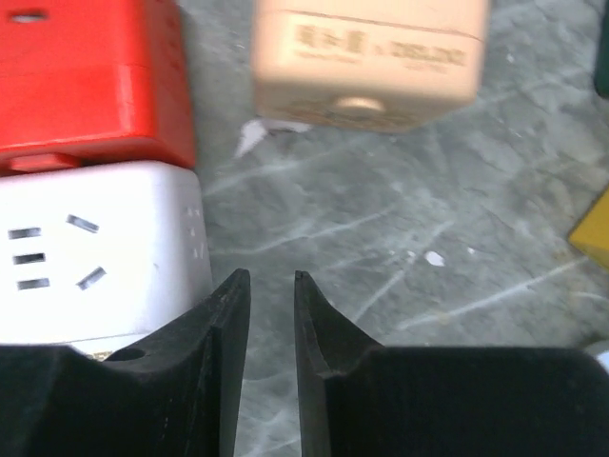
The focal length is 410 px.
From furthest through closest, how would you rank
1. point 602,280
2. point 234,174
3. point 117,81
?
point 602,280 → point 234,174 → point 117,81

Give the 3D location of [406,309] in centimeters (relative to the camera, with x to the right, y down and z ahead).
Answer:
(4.2, 3.4, 17.4)

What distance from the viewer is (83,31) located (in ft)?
0.28

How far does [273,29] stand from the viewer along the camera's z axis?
0.305 ft

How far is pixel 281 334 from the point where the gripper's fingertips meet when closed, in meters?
0.03

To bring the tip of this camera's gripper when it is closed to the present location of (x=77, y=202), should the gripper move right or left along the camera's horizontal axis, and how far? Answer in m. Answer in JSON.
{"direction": "left", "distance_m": 0.043}

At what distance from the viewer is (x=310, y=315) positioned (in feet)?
0.33

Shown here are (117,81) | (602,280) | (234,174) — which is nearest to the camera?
(117,81)

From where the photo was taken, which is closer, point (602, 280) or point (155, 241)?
point (155, 241)

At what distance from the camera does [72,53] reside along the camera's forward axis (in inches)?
3.36

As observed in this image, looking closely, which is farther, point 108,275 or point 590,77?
point 590,77

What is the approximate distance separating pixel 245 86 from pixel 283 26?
6.2 cm

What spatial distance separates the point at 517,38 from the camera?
0.16m

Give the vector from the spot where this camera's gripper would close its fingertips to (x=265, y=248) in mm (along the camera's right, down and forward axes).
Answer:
(-3, -10, 14)

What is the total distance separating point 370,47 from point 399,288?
10.5 cm

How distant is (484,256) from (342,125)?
8.2 cm

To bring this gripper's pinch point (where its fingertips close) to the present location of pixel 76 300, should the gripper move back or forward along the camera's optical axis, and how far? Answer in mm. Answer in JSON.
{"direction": "back", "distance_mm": 49}

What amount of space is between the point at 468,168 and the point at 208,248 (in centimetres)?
10.7

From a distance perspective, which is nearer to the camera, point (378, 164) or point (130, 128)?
point (130, 128)

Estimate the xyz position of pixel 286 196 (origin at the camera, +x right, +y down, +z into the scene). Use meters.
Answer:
(-0.007, -0.012, 0.160)

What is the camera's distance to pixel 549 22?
0.16m

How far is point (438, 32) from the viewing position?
0.10m

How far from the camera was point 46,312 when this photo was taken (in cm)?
10.0

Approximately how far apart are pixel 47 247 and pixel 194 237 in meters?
0.04

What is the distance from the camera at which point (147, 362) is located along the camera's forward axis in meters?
0.07

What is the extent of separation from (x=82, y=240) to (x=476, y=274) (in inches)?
5.82

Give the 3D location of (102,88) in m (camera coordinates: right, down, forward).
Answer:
(-0.044, -0.030, 0.087)
